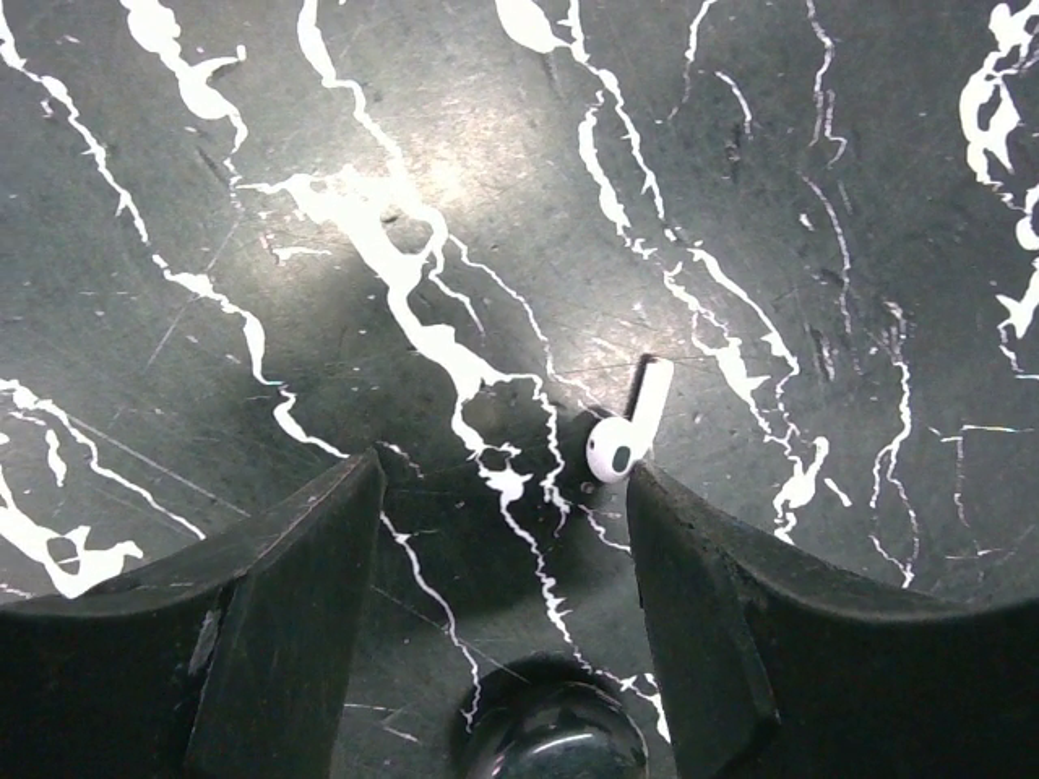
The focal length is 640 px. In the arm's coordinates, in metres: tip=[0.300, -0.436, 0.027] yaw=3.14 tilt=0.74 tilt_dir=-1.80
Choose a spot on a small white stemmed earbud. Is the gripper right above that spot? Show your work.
Small white stemmed earbud: at (619, 442)
Going straight down, the gripper lands at: (495, 467)
Error right in the picture ~ 0.031 m
Error up in the picture ~ 0.006 m
Picture right, in the arm's axes = (cos(yaw), sin(yaw)) = (cos(3.14), sin(3.14)) = (-1.000, 0.002)
Picture up, in the arm's axes = (-sin(yaw), cos(yaw)) = (-0.002, -1.000)
Move = error right * picture right + error up * picture up = 0.031 * (-1.000, 0.002) + 0.006 * (-0.002, -1.000) = (-0.031, -0.006) m
New position = tip + move = (0.300, -0.436) + (-0.031, -0.006) = (0.269, -0.442) m
Distance to move = sqrt((-0.031)**2 + (-0.006)**2) = 0.032 m
Lined up (within 0.02 m)? 0.032 >= 0.02, so no
